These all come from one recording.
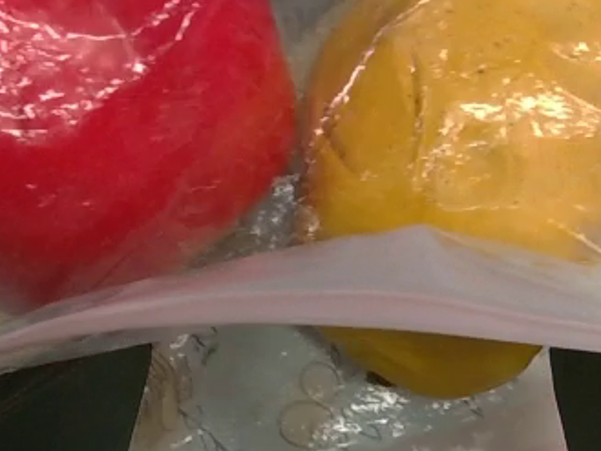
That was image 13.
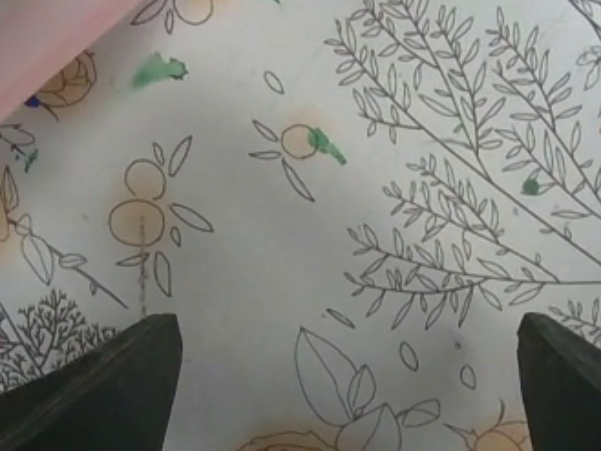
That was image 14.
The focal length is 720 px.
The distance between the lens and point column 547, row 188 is 17 centimetres.
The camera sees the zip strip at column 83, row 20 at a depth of 17 centimetres.
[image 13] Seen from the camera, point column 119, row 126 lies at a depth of 11 centimetres.
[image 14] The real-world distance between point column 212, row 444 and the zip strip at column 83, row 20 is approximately 10 centimetres.
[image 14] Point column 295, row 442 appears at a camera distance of 17 centimetres.
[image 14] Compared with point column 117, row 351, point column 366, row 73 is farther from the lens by 4 centimetres.
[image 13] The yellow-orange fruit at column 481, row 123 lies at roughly 13 centimetres from the camera.
